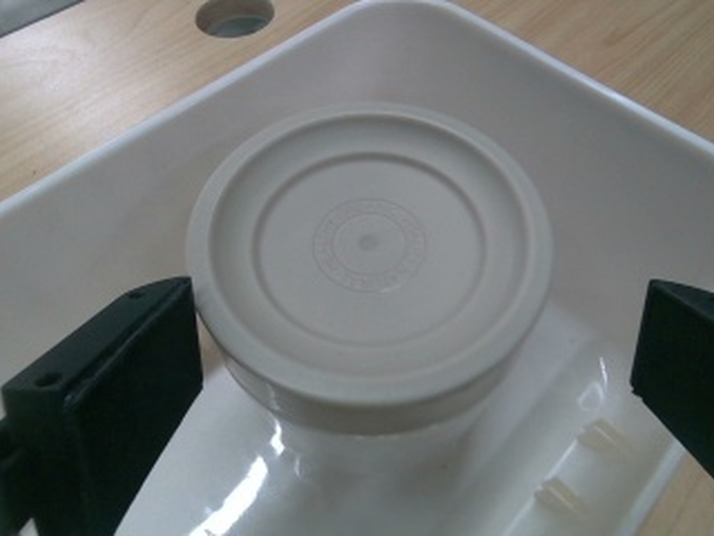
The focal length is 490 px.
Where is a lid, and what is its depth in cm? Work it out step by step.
Pixel: (369, 246)
Endpoints: (188, 255), (550, 255)
Span in pixels = 550 - 188 = 362 px
Real span ≈ 7.5 cm
Distance from the camera = focal length × real span / span in pixels = 490 × 7.5 / 362 = 10.2 cm
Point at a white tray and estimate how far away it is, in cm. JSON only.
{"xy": [561, 465], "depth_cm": 16.0}
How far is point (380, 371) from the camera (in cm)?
9.1
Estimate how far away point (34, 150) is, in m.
0.24
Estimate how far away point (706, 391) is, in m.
0.08
